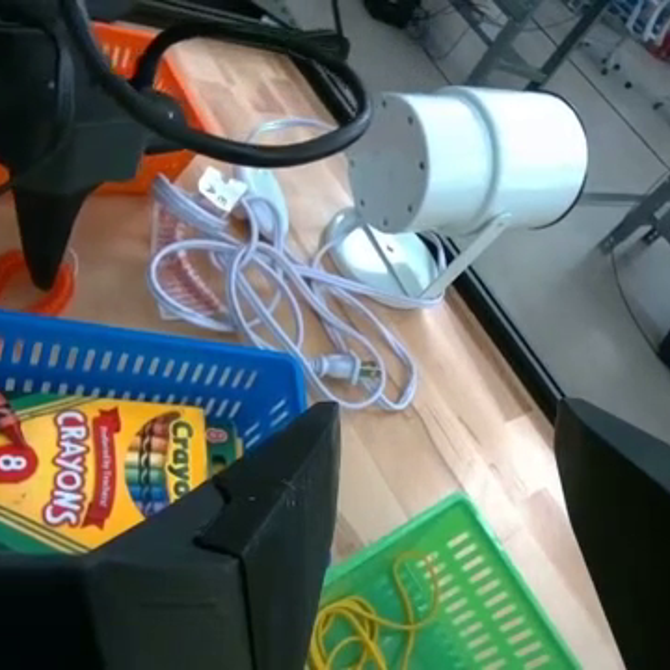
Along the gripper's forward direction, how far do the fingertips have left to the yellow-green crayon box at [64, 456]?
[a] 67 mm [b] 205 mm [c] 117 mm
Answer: [c] 117 mm
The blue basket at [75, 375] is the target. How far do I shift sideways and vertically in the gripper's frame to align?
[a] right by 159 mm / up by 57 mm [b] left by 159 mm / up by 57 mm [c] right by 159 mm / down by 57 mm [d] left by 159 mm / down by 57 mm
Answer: [d] left by 159 mm / down by 57 mm
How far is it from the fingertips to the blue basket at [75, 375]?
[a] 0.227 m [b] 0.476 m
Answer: [a] 0.227 m
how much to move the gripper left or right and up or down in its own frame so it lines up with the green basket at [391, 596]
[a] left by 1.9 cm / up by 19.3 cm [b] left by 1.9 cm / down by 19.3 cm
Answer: [b] left by 1.9 cm / down by 19.3 cm
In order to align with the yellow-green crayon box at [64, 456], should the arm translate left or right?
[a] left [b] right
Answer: [a] left
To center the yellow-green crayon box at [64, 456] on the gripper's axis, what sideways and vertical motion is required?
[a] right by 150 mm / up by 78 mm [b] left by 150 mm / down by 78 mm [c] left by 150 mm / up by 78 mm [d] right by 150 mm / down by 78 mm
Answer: [b] left by 150 mm / down by 78 mm
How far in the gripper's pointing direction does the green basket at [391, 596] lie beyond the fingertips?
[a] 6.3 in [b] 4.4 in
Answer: [a] 6.3 in
